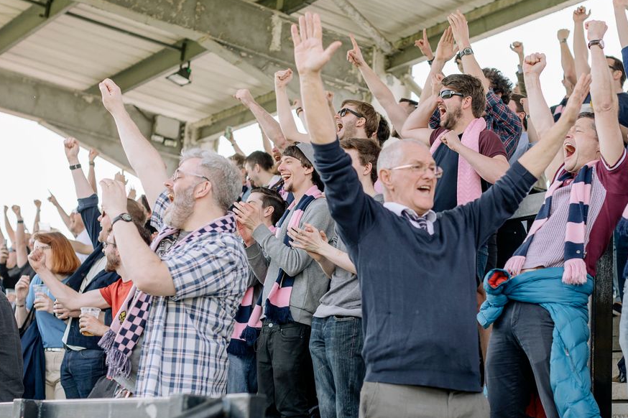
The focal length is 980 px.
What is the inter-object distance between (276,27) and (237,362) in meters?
6.89

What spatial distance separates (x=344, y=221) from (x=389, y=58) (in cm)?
932

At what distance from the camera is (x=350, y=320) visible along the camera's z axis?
4.37m

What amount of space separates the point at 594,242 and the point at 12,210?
21.6ft

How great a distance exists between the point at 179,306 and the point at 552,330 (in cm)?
140

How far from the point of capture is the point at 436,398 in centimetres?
301

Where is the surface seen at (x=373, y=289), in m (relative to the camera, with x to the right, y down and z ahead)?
(0.19, 0.26, 3.12)

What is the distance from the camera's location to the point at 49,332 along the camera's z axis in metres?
6.34

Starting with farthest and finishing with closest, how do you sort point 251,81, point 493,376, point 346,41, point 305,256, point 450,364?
1. point 251,81
2. point 346,41
3. point 305,256
4. point 493,376
5. point 450,364

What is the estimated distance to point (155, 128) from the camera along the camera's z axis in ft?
52.2

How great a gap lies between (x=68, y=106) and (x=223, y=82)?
8.11ft

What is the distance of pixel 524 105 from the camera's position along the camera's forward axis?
20.9 ft

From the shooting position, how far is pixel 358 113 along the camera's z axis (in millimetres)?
5475

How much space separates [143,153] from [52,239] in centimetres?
250

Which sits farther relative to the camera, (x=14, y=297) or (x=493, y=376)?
(x=14, y=297)

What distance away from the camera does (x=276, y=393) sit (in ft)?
15.7

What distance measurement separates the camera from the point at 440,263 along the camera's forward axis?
3.15 meters

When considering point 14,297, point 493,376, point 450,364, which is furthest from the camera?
point 14,297

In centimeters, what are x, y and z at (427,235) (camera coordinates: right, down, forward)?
(38, 9, 323)

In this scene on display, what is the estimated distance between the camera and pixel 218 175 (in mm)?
3938

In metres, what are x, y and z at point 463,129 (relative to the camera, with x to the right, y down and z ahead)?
(0.76, -0.41, 4.97)

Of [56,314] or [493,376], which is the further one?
[56,314]

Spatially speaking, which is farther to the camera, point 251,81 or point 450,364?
point 251,81
